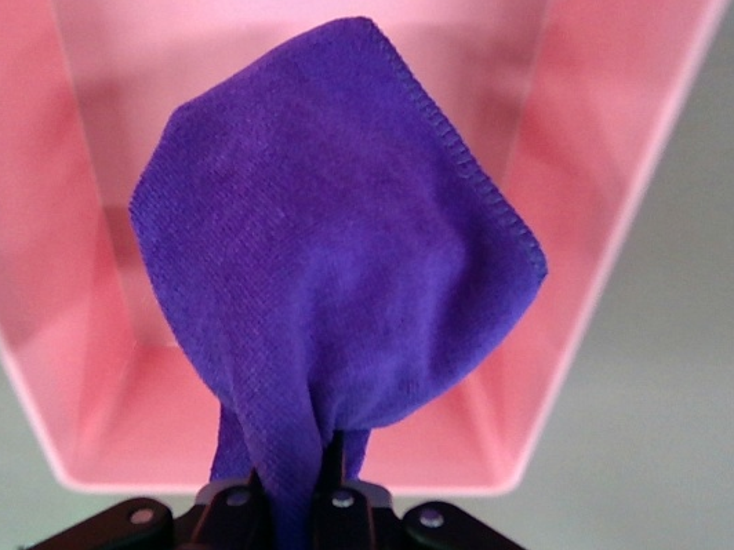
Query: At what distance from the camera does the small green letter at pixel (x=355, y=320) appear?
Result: Not in the image.
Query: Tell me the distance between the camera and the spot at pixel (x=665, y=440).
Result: 450 millimetres.
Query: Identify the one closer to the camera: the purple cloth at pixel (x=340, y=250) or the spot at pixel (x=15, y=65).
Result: The purple cloth at pixel (x=340, y=250).
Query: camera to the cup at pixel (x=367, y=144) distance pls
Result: No cup visible.
